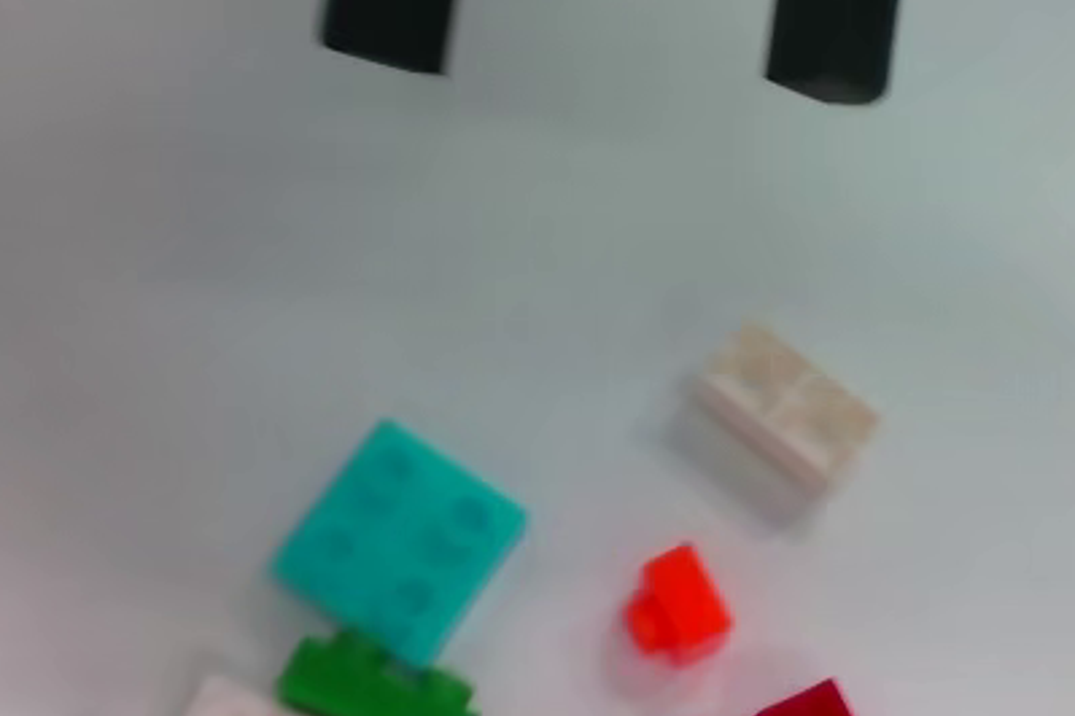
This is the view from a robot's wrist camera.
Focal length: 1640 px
how wide would u say the beige block @ 782,410 is
[A] 19 millimeters [B] 85 millimeters [C] 182 millimeters [D] 40 millimeters
[A]
Say the depth of the beige block @ 782,410.
[A] 615 millimeters [B] 1324 millimeters [C] 133 millimeters [D] 286 millimeters
[D]
